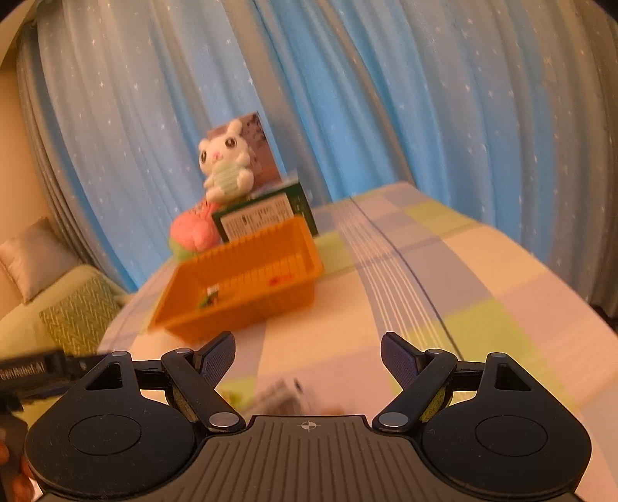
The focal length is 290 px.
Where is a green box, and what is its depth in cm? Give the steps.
Position in the image: (269, 208)
Endpoints: (221, 236), (309, 206)
Apparent size = sqrt((309 - 221)^2 + (236 - 206)^2) = 93 px
Actual size: about 20.1 cm
Distance from the camera = focal length * actual size / apparent size = 290 * 20.1 / 93 = 62.7 cm
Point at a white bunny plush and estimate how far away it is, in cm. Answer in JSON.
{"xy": [224, 155], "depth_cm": 57.8}
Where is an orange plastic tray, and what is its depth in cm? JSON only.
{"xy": [265, 274], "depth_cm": 52.7}
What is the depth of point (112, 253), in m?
1.298
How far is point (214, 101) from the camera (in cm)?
80.3
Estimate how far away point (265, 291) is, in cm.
36.2
